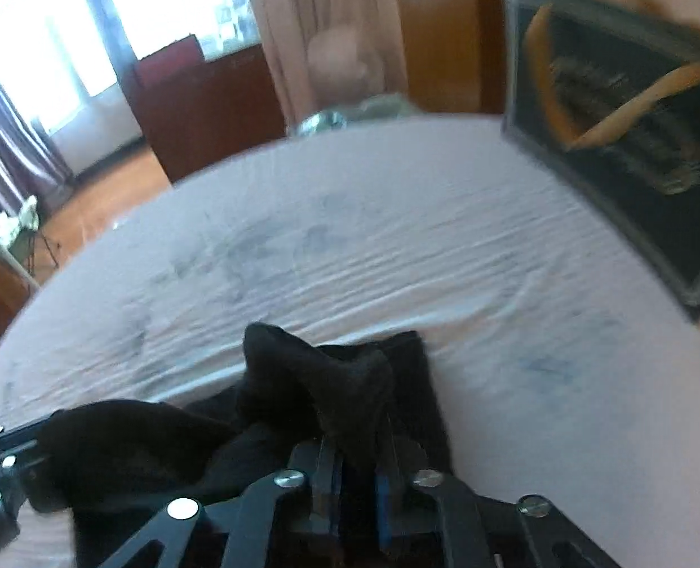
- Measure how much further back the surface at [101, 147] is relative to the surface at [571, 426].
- 2.431 m
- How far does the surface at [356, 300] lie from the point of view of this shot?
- 0.218 m
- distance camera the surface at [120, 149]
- 2.713 m
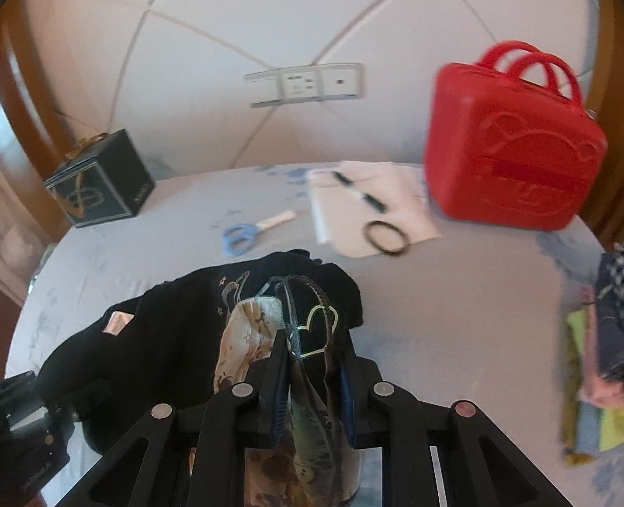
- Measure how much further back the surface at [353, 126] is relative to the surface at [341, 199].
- 0.125 m
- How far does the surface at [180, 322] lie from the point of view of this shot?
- 0.158 m
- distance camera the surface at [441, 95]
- 0.290 m
